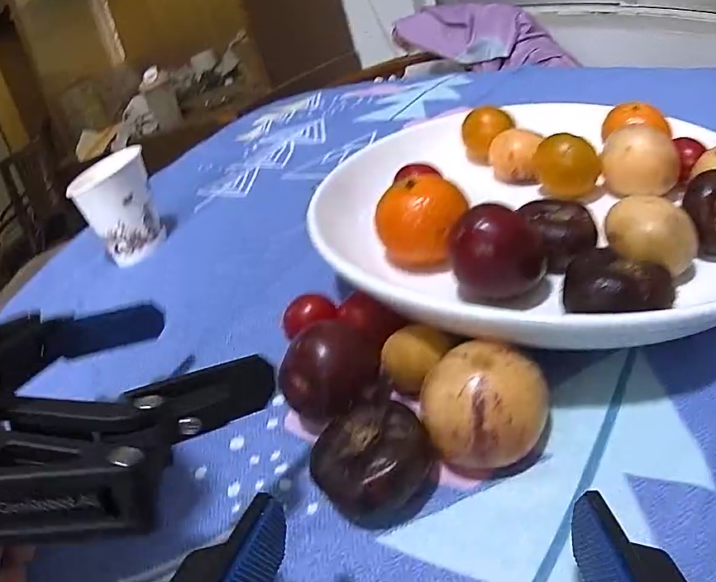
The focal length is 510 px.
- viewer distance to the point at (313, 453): 17 centimetres
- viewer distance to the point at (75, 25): 147 centimetres
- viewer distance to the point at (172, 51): 160 centimetres
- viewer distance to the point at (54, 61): 160 centimetres
